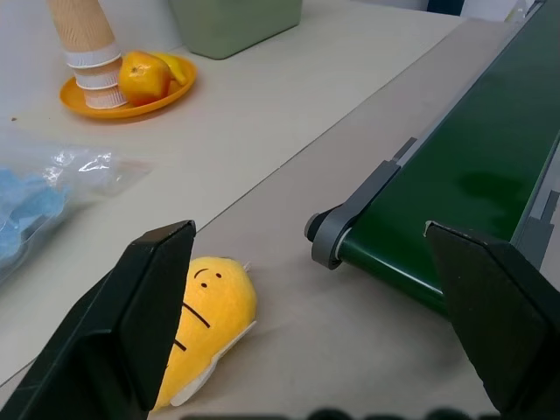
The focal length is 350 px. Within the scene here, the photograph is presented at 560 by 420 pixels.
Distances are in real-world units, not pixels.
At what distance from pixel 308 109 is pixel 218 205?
0.20 metres

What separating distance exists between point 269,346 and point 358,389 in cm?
6.0

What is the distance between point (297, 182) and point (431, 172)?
14.0 cm

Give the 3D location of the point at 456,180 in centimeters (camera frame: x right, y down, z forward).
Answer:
(11.8, -2.1, 22.8)

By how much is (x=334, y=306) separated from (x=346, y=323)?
0.047ft

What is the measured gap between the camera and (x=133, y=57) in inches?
17.31

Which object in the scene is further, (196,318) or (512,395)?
(196,318)

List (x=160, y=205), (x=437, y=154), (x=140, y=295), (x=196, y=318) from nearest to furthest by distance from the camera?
(x=140, y=295) → (x=196, y=318) → (x=437, y=154) → (x=160, y=205)

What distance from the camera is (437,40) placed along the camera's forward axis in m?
0.60

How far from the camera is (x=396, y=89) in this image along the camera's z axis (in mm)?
475

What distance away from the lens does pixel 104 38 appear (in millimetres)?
438

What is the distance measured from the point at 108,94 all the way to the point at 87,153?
0.12m

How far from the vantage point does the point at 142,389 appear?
67mm

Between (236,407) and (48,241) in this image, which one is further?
(48,241)

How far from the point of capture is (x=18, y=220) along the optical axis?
282 millimetres

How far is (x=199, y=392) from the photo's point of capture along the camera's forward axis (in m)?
0.20

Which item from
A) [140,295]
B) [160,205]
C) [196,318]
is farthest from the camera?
[160,205]

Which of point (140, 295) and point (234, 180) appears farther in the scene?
point (234, 180)

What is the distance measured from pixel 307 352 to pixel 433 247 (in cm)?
14.3

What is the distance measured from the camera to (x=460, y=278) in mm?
85

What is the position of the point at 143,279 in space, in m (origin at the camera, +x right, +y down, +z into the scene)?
(-0.027, 0.013, 0.068)

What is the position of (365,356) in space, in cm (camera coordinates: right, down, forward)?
(5.4, 9.0, 21.3)

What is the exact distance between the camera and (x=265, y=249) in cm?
28.4
